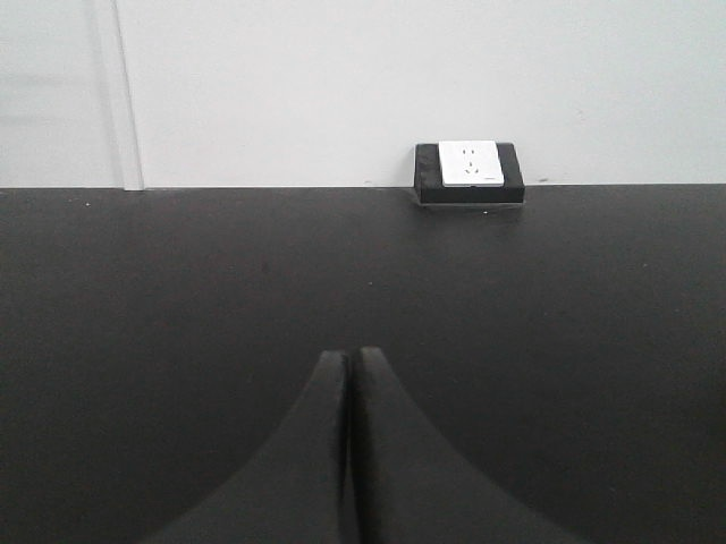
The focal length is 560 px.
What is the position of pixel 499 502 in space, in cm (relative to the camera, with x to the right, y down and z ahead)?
(1.7, 2.9, 6.6)

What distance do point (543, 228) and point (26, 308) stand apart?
56.6 cm

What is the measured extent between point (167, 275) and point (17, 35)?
19.47 inches

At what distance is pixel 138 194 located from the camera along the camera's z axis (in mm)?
840

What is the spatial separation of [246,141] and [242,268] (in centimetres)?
33.9

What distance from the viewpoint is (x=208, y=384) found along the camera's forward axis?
1.281ft

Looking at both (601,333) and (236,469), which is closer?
(236,469)

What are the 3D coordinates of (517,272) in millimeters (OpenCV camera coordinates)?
(169, 23, 571)

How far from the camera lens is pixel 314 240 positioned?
0.655 m

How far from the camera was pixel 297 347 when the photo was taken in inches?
17.17

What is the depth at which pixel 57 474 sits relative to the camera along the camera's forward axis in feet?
1.033

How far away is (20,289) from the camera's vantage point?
525mm

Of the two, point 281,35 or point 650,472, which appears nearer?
point 650,472

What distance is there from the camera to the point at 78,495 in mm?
300

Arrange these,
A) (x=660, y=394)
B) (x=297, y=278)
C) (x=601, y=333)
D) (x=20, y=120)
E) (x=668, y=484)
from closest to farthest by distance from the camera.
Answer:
(x=668, y=484)
(x=660, y=394)
(x=601, y=333)
(x=297, y=278)
(x=20, y=120)

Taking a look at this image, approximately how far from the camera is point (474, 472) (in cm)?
7.2

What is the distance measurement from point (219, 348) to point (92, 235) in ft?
1.036

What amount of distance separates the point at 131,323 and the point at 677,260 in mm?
554

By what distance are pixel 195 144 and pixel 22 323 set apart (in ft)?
1.489

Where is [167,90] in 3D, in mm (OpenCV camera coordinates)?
(-272, -236, 827)

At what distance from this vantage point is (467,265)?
58.7cm

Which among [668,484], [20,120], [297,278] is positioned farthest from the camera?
[20,120]

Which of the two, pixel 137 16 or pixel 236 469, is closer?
pixel 236 469
